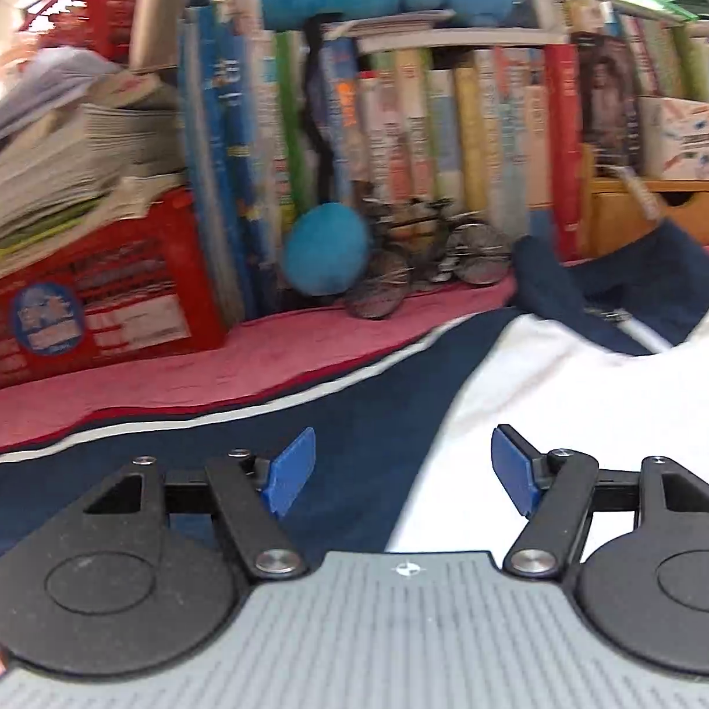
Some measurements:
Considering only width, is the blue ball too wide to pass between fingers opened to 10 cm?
no

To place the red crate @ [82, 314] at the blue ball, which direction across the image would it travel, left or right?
right

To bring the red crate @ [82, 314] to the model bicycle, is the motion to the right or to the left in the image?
right

